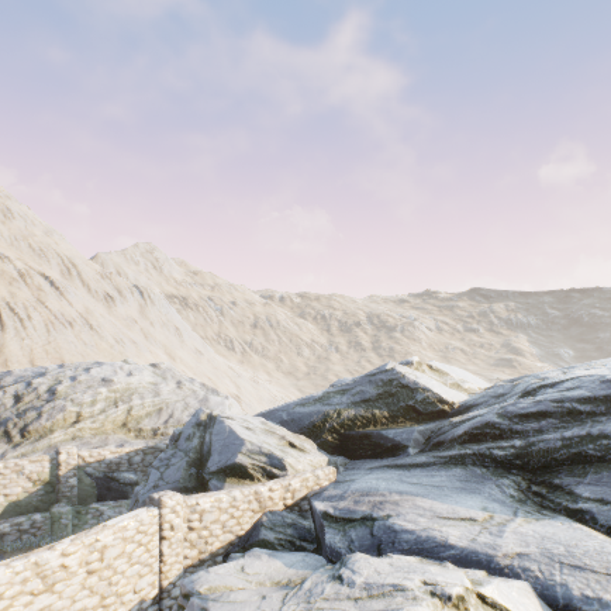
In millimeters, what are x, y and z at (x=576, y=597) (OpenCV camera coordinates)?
(4229, 4566, 6385)

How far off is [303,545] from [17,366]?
45694 millimetres

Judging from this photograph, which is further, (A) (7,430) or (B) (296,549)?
(A) (7,430)

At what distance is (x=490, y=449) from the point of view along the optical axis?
42.9ft

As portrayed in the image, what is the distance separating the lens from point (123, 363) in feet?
99.8

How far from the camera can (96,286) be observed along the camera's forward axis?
80.4m

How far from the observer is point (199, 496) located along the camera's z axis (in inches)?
464

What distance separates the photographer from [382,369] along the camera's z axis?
19.6 meters

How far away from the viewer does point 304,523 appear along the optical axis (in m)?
12.8

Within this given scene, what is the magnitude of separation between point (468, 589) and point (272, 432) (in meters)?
11.3

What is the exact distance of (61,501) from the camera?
17.0 m

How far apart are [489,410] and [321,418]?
264 inches

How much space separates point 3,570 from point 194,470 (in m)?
7.77

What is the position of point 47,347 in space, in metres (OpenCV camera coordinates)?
(-29.82, 5.22, 52.60)

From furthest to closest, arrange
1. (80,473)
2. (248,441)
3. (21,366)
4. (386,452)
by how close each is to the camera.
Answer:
(21,366), (80,473), (386,452), (248,441)

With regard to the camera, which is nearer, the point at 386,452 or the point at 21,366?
the point at 386,452

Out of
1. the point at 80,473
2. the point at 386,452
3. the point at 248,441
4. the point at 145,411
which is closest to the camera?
the point at 248,441

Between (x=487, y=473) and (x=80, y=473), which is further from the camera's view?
(x=80, y=473)

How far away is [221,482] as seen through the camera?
13.8 meters

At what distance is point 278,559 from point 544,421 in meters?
8.75

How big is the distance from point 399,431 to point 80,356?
49268 millimetres

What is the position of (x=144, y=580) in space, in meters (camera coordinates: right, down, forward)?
(-3.88, 6.67, 10.17)

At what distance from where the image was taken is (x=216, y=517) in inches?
466
